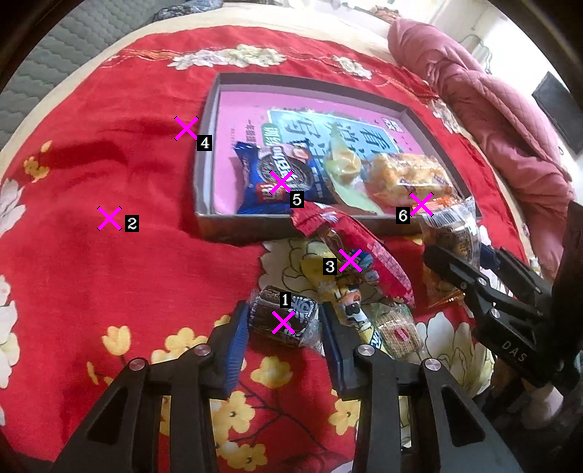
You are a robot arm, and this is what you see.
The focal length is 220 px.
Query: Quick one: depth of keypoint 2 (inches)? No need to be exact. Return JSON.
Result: {"estimate_in": 5}
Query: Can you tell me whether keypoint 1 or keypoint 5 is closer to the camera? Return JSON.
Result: {"estimate": "keypoint 1"}
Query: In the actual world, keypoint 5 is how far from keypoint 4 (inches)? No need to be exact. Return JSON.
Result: {"estimate_in": 5}
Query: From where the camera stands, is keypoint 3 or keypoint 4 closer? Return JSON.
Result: {"estimate": "keypoint 3"}
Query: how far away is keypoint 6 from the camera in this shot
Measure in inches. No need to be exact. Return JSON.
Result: {"estimate_in": 6}
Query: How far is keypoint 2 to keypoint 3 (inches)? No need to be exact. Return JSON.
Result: {"estimate_in": 6}
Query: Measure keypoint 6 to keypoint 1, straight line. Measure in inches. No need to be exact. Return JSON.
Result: {"estimate_in": 5}
